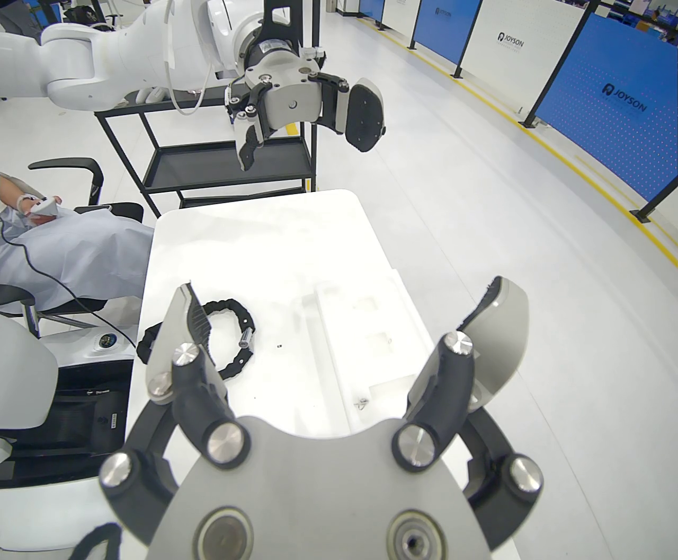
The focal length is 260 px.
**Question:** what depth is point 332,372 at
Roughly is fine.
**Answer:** Approximately 50 cm.

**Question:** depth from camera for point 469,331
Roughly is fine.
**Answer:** Approximately 8 cm.

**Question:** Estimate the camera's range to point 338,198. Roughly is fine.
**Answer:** Approximately 79 cm.

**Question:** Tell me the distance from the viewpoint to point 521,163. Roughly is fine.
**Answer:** Approximately 216 cm.

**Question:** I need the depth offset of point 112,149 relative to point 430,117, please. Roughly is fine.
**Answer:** Approximately -60 cm.

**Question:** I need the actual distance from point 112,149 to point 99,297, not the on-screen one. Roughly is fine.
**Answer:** Approximately 195 cm.

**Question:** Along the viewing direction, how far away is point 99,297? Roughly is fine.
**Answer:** Approximately 69 cm.

